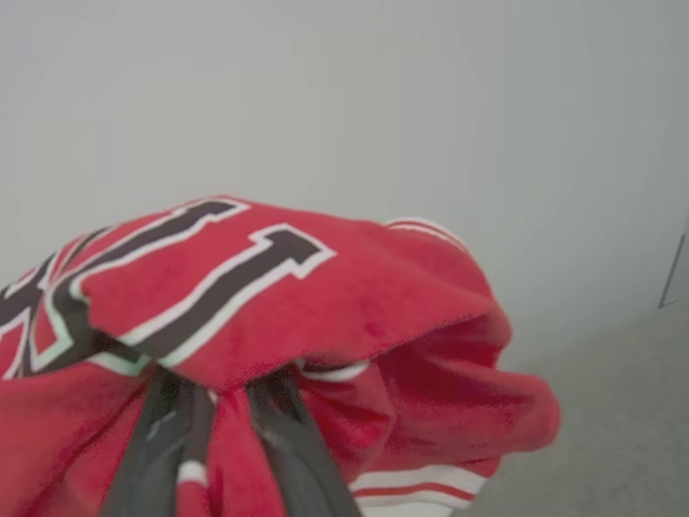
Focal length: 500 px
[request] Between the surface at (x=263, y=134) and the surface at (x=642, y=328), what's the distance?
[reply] 611 mm
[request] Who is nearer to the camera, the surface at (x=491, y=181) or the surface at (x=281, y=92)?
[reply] the surface at (x=281, y=92)
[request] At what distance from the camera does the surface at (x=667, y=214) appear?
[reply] 685 mm
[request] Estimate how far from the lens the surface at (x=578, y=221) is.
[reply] 629 mm
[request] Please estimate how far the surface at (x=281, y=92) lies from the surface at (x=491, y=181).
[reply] 246 mm
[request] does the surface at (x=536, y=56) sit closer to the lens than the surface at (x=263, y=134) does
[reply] no
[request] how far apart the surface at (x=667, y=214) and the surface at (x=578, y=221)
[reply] 133 mm
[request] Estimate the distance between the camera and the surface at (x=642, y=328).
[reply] 766 mm
